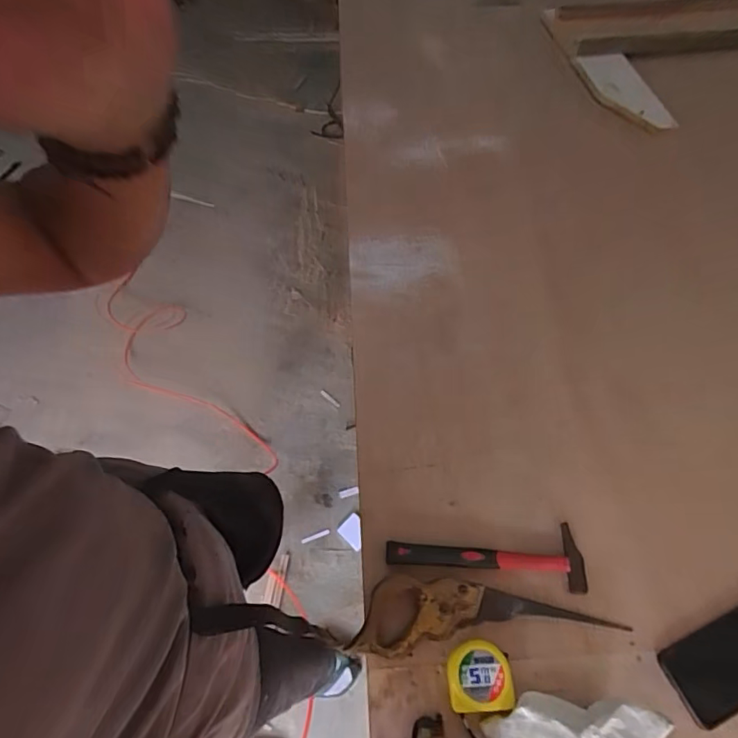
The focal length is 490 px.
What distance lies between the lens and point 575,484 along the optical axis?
669 mm

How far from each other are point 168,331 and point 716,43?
1962 mm

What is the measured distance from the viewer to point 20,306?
187.3 centimetres

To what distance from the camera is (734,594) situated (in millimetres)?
595

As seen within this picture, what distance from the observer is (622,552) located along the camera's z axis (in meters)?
0.619

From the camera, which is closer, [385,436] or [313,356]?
[385,436]

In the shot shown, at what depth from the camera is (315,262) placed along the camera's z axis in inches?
88.94

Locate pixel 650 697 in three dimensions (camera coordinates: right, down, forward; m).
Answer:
(0.314, 0.366, 0.549)

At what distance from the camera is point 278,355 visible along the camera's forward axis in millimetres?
1909

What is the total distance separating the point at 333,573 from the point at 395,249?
100.2cm

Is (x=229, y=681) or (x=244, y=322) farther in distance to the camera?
(x=244, y=322)

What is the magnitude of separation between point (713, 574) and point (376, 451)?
443mm

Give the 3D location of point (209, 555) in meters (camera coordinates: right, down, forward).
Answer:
(-0.157, 0.184, 0.485)

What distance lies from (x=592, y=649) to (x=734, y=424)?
39.1cm

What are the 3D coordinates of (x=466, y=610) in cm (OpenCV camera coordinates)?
(11.3, 28.1, 57.2)

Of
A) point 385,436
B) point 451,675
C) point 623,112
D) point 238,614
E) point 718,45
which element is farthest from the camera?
point 718,45

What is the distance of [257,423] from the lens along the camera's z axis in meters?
1.719

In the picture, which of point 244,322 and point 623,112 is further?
point 244,322

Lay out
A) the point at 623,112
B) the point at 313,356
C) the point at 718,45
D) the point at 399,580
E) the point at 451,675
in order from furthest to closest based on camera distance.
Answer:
the point at 313,356 > the point at 718,45 > the point at 623,112 > the point at 399,580 > the point at 451,675

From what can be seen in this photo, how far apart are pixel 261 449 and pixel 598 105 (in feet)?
4.461

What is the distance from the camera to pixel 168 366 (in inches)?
76.37

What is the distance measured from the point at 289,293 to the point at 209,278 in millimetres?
392

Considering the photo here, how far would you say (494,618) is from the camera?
1.896 feet
